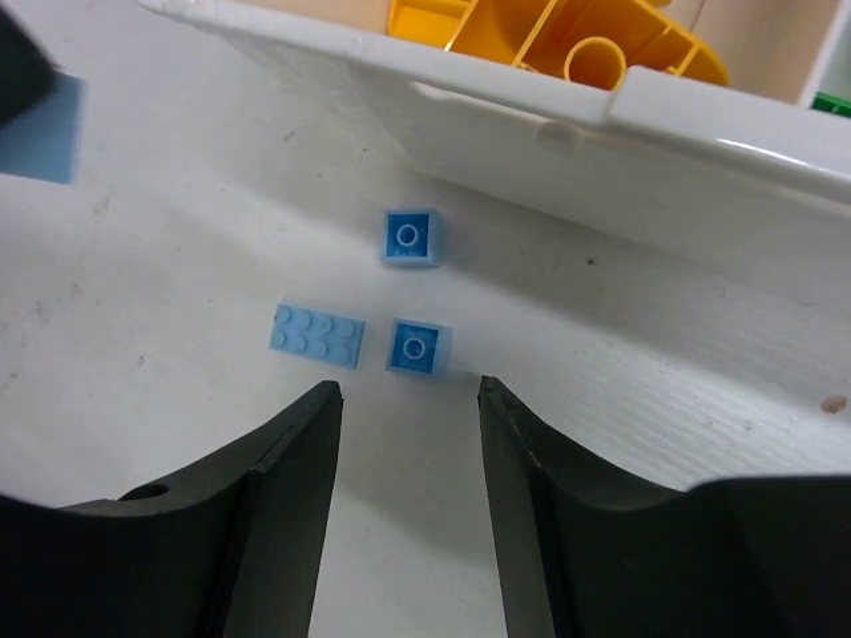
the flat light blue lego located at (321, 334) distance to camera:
171 mm
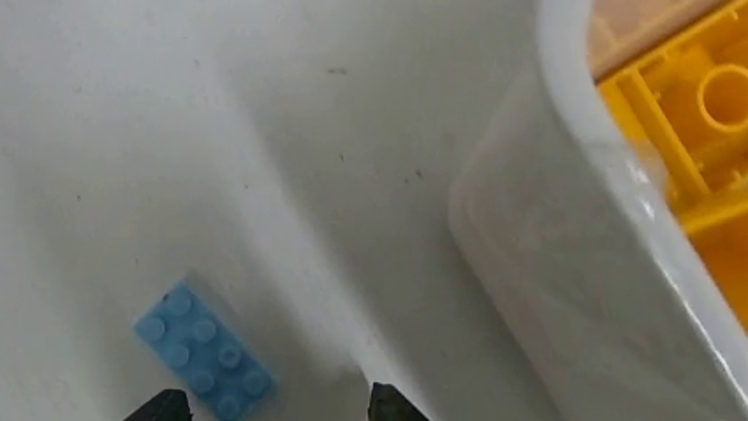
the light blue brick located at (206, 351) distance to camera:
153 mm
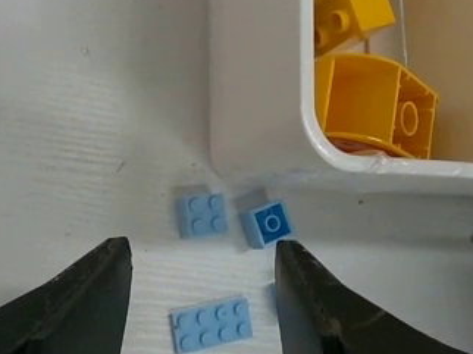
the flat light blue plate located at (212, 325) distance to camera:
222 mm
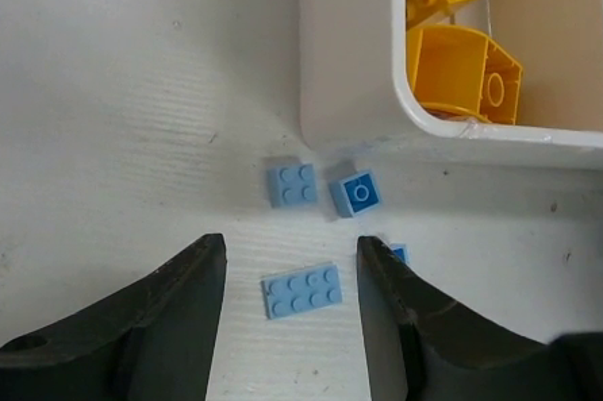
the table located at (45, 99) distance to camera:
180 mm
